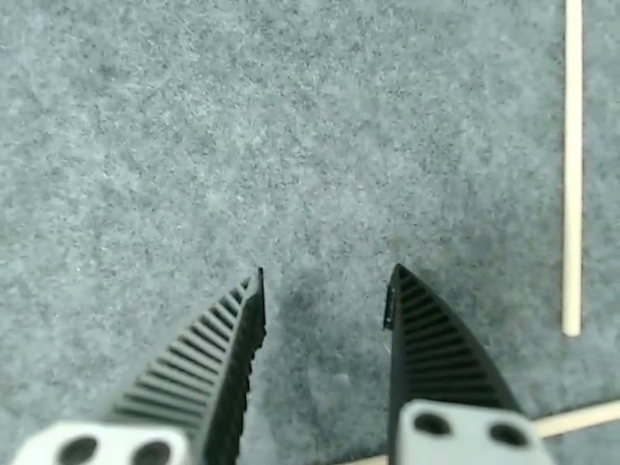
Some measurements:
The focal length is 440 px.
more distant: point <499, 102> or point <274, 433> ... point <499, 102>
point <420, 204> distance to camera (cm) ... 16.2
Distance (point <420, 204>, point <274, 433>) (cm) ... 9.5
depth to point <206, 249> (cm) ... 15.1
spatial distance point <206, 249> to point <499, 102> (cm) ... 12.4
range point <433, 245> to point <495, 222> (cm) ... 2.6
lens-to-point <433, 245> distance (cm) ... 16.1
